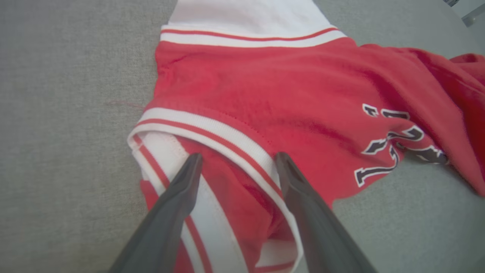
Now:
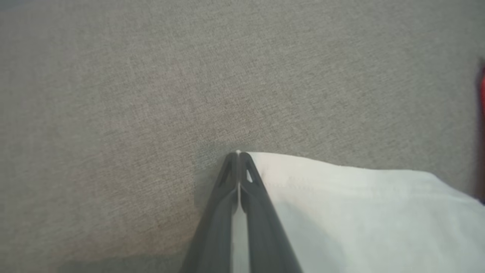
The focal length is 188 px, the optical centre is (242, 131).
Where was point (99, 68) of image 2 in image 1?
out of view
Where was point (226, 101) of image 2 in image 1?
out of view
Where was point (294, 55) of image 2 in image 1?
out of view
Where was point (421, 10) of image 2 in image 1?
out of view
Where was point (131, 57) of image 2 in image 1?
out of view
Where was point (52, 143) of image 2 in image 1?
out of view
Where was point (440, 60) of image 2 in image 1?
[366, 24]
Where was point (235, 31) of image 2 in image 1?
out of view
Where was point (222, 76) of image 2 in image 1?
out of view
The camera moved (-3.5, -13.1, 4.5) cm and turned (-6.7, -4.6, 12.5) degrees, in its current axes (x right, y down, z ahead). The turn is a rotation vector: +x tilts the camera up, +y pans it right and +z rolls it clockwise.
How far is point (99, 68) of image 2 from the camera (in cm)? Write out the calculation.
In image 1: out of view, so can't triangulate
Depth by eye ≈ 11.4 cm
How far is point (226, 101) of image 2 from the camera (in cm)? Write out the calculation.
In image 1: out of view, so can't triangulate
Depth by eye ≈ 11.6 cm
